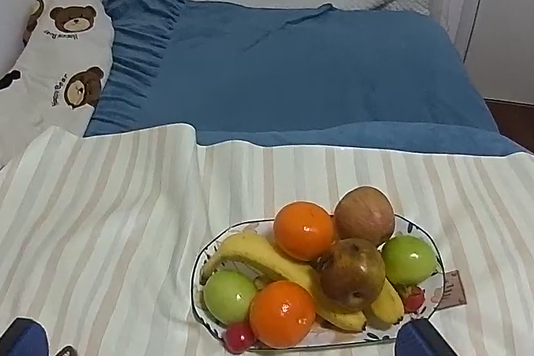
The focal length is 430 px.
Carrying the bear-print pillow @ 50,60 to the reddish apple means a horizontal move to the right in the frame.
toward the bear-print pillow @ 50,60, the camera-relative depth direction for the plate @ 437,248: farther
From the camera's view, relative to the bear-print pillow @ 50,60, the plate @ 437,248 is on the right.
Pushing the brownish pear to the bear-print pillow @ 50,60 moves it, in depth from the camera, farther
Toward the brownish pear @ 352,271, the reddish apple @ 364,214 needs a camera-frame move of 0.03m left, 0.05m down and 0.05m back.
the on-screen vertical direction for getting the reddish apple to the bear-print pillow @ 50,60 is up
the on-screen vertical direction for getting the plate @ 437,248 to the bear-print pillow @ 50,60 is up
